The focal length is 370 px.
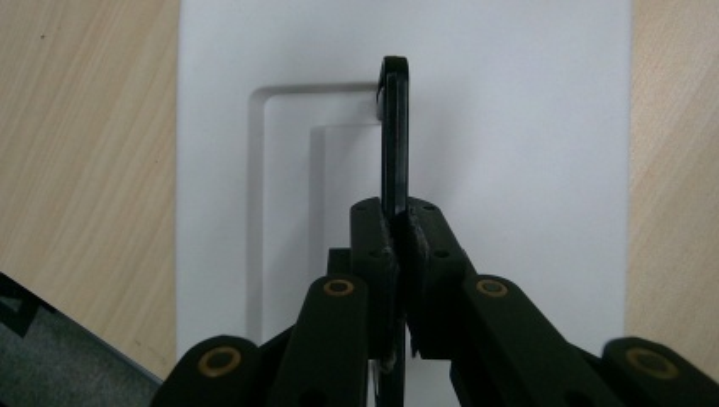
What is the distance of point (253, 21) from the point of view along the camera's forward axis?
0.148 metres

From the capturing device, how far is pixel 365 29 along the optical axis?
0.483 feet

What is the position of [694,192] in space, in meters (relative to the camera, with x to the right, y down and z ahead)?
(0.136, -0.005, 0.149)

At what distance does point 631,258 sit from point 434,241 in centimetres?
12.0

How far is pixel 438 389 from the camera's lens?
133 mm

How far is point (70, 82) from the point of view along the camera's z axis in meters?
0.189

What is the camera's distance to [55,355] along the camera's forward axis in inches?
38.58

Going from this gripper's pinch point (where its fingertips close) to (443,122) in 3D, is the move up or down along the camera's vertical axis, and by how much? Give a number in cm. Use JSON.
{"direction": "up", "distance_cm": 4.0}

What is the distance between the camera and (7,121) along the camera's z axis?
0.196 m

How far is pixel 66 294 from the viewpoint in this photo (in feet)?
0.632

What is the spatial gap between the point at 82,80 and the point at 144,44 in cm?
4.0

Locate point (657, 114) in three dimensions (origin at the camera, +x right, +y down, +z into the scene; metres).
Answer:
(0.122, -0.037, 0.150)

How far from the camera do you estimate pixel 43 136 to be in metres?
0.192

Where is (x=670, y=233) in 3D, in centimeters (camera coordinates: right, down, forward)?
(12.8, 1.2, 15.0)

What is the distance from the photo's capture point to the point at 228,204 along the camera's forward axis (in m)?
0.152

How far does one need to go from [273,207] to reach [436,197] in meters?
0.067

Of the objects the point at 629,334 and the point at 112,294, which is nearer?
the point at 629,334

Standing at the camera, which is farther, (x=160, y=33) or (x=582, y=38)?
(x=160, y=33)

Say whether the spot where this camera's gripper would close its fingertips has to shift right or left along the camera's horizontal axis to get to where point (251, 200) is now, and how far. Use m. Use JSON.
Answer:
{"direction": "left", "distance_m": 0.054}

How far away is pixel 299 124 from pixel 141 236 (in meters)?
0.103

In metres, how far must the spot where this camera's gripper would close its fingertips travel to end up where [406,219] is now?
0.015

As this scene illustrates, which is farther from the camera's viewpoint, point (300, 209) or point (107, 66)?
point (107, 66)

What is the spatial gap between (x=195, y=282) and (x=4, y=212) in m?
0.135

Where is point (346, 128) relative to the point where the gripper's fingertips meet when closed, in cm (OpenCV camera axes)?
(-1.5, -3.8, 3.6)

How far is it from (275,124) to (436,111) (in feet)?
0.217
